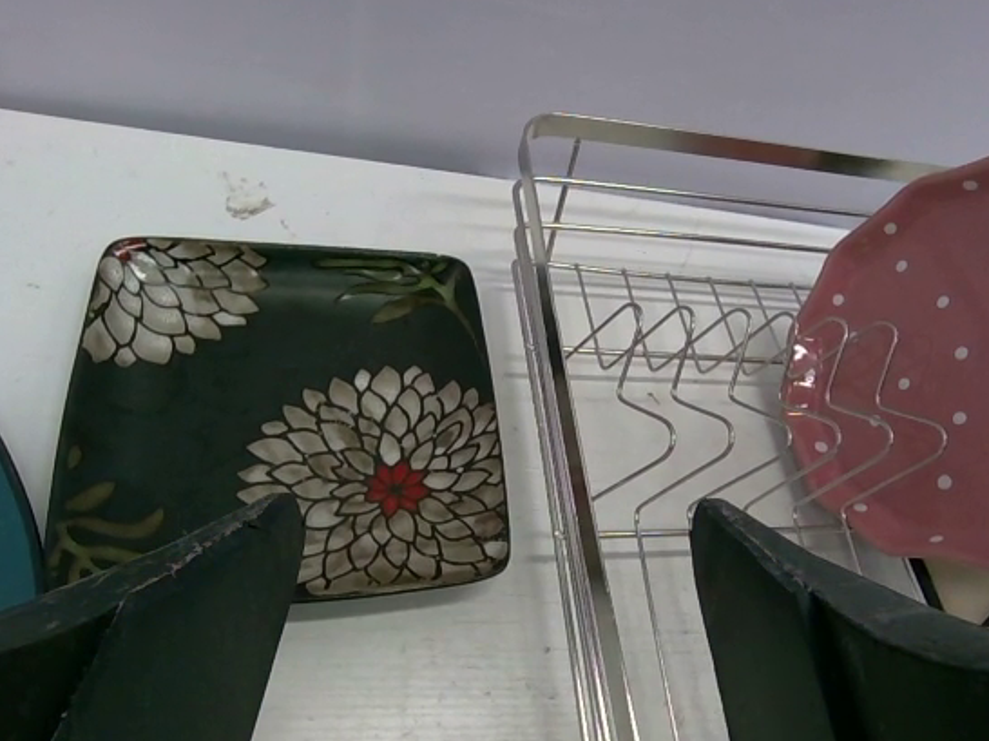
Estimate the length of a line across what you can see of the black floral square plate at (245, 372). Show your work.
Physical size ~ 19.5 cm
Edge pixels: (66, 410), (496, 432)
Size in pixels = sqrt((496 - 66)**2 + (432 - 410)**2) = 431 px
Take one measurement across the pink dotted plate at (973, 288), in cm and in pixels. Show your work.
Physical size ~ 18.9 cm
Edge pixels: (948, 173), (948, 557)
Size in pixels = 557 - 173 = 384 px
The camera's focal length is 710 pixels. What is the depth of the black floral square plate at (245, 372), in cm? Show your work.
Distance = focal length * physical size / size in pixels = 710 * 19.5 / 431 = 32.1 cm
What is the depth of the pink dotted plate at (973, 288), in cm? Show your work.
Distance = focal length * physical size / size in pixels = 710 * 18.9 / 384 = 34.9 cm
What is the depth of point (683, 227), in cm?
50.2
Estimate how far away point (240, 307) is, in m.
0.372
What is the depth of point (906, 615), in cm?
8.4
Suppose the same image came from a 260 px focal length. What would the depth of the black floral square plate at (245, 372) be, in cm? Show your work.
Distance = focal length * physical size / size in pixels = 260 * 19.5 / 431 = 11.8 cm
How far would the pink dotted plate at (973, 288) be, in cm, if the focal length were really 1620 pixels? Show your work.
Distance = focal length * physical size / size in pixels = 1620 * 18.9 / 384 = 79.7 cm
